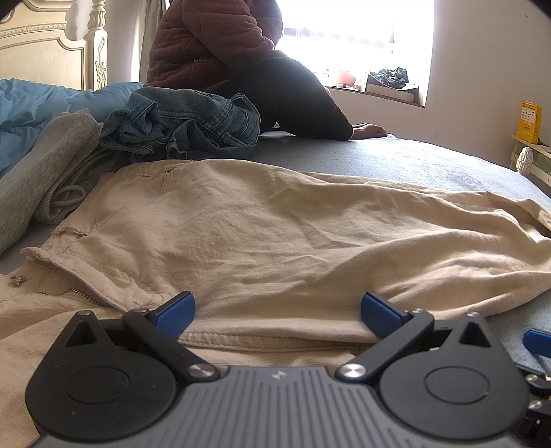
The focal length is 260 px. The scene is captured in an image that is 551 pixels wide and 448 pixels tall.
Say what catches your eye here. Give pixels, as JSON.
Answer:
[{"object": "beige trousers", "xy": [293, 241]}]

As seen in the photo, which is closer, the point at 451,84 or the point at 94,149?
the point at 94,149

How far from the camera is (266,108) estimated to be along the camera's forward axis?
530 millimetres

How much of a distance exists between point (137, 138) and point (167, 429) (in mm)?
321

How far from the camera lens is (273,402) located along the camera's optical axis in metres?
0.049

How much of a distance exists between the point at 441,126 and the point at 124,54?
3033 mm

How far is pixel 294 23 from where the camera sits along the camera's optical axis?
146.5 centimetres

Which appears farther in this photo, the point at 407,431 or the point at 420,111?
the point at 420,111

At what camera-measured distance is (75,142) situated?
0.222m

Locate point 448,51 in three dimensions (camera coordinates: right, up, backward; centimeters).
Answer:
(106.8, 115.6, -104.3)

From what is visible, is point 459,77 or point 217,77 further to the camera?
point 459,77

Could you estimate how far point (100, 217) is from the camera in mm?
208

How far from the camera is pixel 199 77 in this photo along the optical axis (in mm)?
522

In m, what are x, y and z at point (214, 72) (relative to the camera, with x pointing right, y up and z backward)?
(-0.160, 0.392, -0.518)

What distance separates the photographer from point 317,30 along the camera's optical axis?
4.865ft

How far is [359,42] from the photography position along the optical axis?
4.873ft

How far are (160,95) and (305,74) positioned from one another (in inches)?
13.96

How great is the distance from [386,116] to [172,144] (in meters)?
1.458
